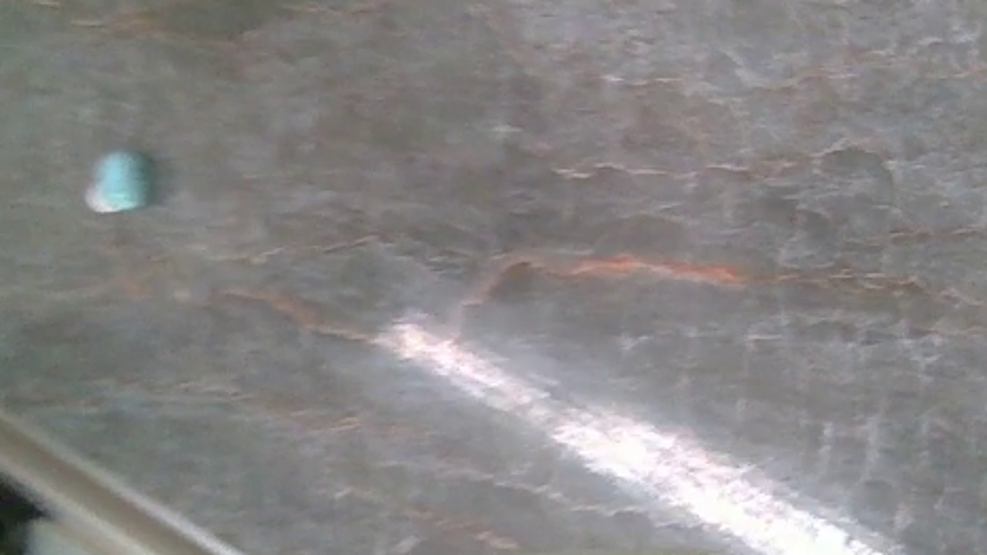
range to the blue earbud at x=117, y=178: 30 centimetres
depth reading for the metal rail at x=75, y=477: 36 centimetres
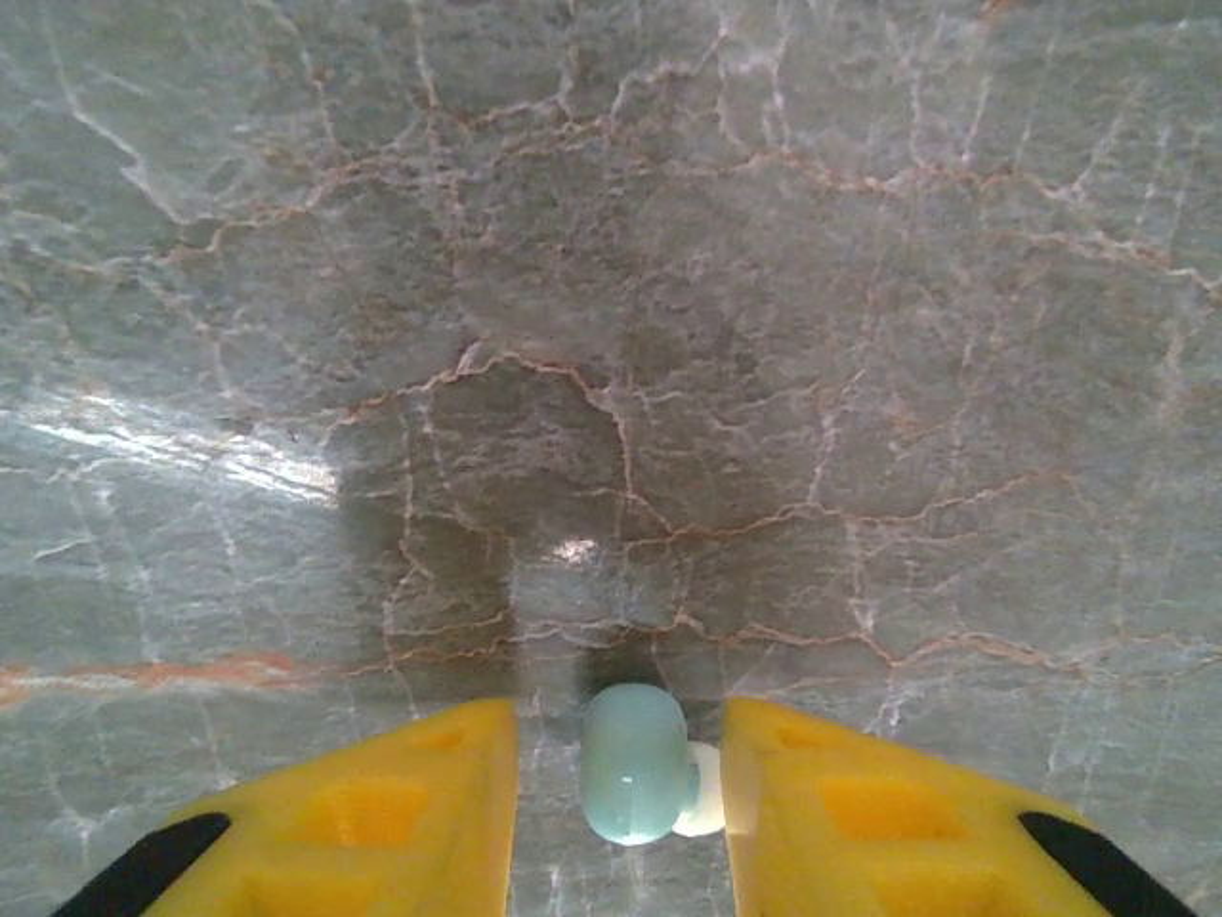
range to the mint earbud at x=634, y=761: 9 centimetres
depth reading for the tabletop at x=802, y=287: 8 centimetres
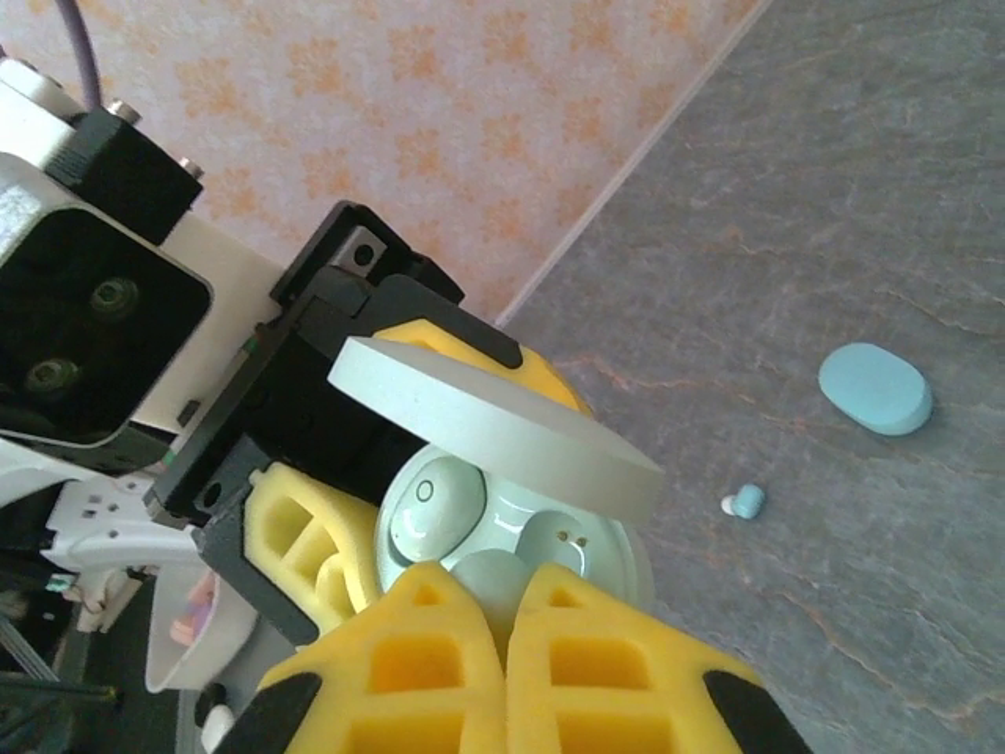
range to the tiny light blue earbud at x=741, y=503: 38 centimetres
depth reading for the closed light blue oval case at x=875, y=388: 34 centimetres
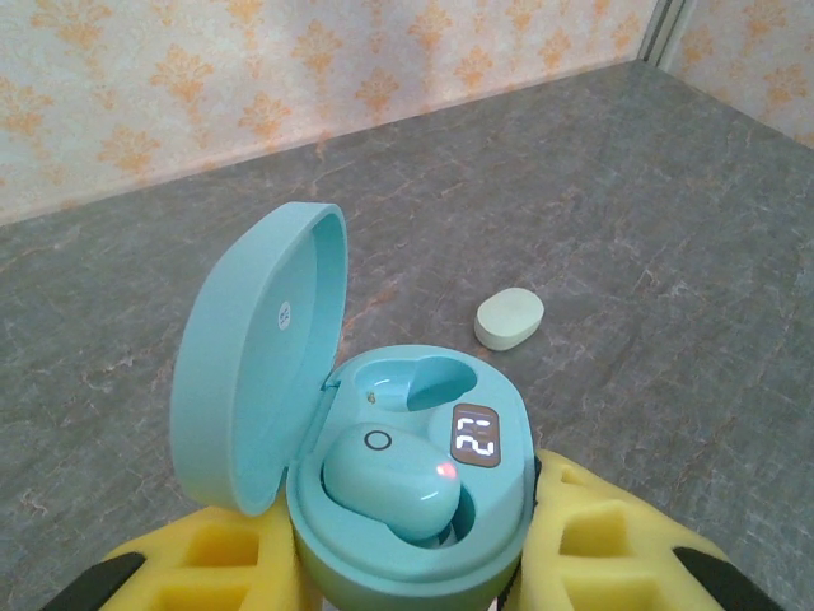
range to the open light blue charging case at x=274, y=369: 9 centimetres
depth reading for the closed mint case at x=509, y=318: 39 centimetres
